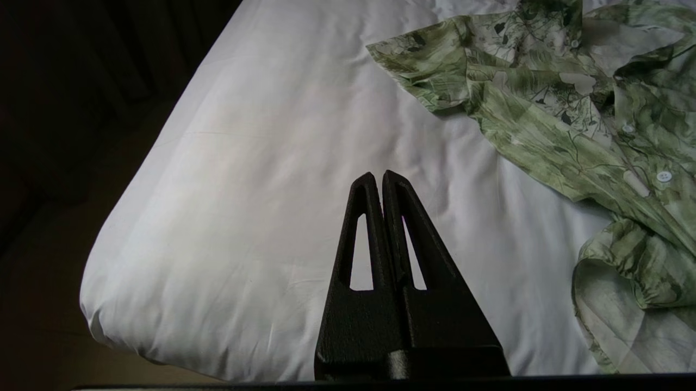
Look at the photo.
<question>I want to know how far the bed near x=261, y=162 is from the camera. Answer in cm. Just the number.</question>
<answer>35.2</answer>
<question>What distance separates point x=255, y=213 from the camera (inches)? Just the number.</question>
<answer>12.5</answer>
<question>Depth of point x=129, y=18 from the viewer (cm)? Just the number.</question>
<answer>108.4</answer>
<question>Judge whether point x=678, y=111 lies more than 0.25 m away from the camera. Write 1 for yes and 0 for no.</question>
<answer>1</answer>
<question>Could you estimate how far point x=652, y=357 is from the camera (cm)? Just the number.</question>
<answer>29.0</answer>
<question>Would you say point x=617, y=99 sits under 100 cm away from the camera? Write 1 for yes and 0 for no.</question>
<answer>1</answer>
